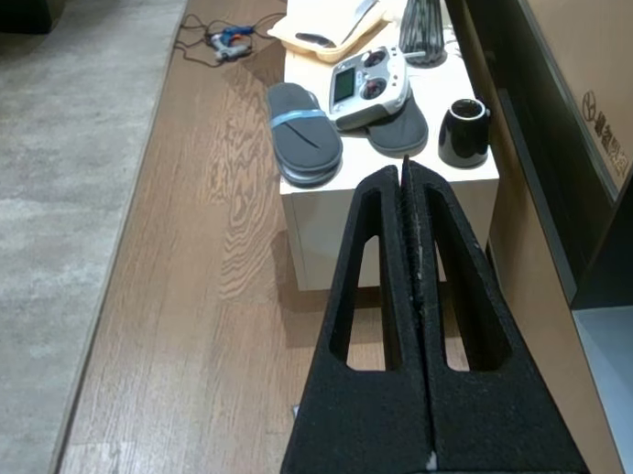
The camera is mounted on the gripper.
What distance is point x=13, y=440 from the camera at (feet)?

Point x=13, y=440 is at a depth of 3.9 feet.

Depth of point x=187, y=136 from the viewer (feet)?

From the lens, point x=187, y=136 is about 5.7 feet away.

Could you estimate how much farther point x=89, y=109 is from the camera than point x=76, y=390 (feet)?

The depth offset of point x=89, y=109 relative to point x=76, y=390 is 2.0 feet.

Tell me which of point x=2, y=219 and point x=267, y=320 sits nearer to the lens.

Point x=2, y=219 and point x=267, y=320 differ in depth, and the closer of them is point x=267, y=320.

